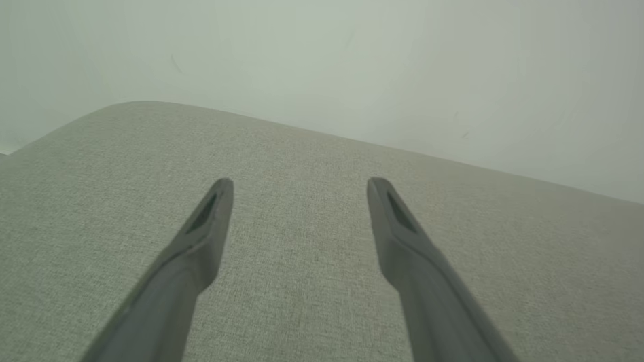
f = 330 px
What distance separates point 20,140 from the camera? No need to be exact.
Point 20,140 sits about 66 cm away.
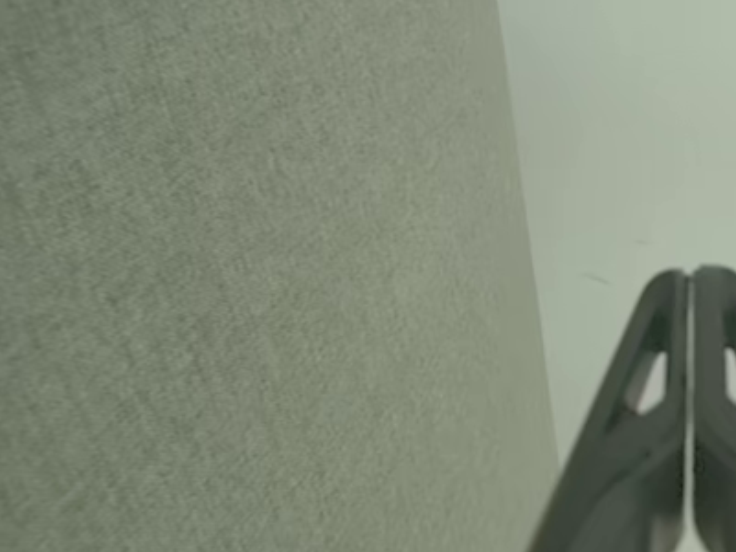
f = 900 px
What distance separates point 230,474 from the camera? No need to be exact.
Point 230,474 sits about 25 cm away.
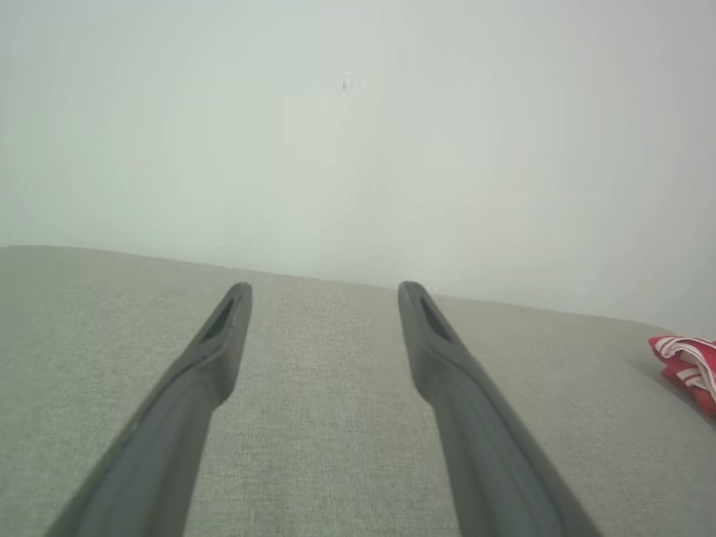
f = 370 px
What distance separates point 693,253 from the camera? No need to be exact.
Point 693,253 sits about 77 cm away.
